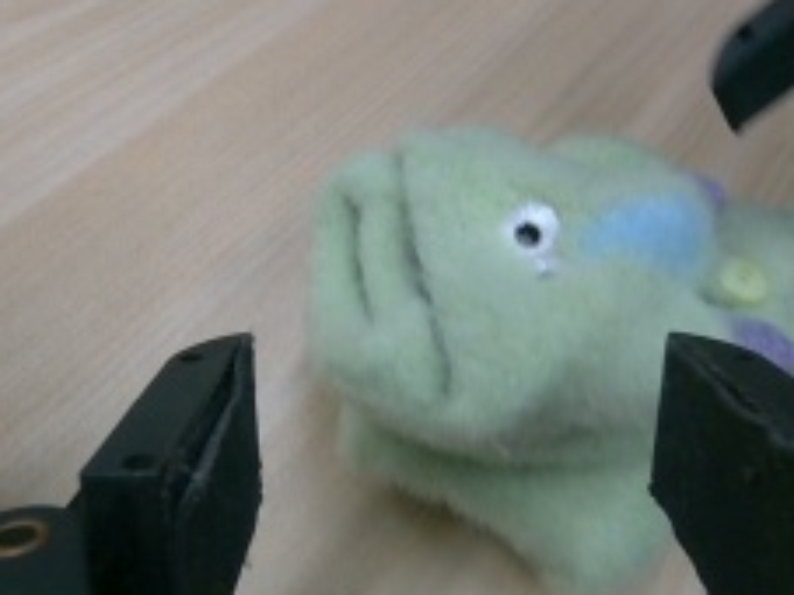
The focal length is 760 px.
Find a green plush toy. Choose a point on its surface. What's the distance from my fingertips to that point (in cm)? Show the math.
Where the fingertips would meet: at (463, 383), depth ≈ 11.4 cm
Green plush toy: at (515, 260), depth ≈ 13.1 cm
Forward = object depth − fingertip depth = 13.1 − 11.4 = 1.7 cm
Right of the fingertips ≈ 1.1 cm
Down from the fingertips ≈ -2.0 cm
Total distance = √(forward² + right² + down²) = √(1.7² + 1.1² + (-2.0)²) = 2.8 cm
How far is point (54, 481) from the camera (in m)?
0.148
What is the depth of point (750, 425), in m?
0.075
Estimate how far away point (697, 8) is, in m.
0.266
